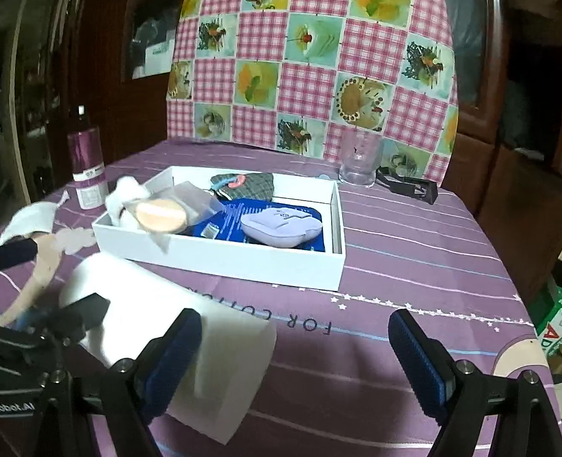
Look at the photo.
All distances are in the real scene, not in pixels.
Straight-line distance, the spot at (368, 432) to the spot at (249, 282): 162 mm.
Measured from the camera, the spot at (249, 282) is 237 mm away.
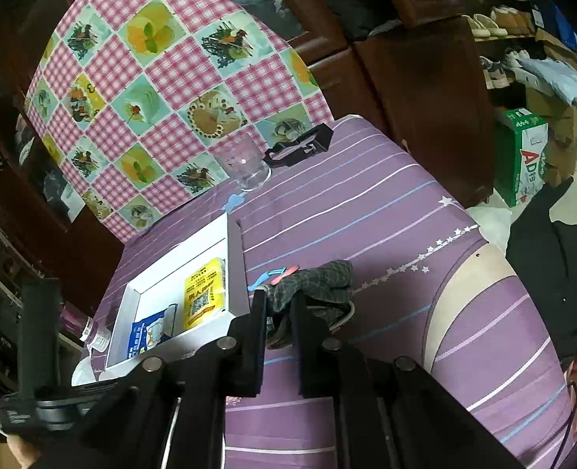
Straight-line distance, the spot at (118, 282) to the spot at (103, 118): 456 mm.
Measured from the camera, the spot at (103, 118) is 397 mm away.
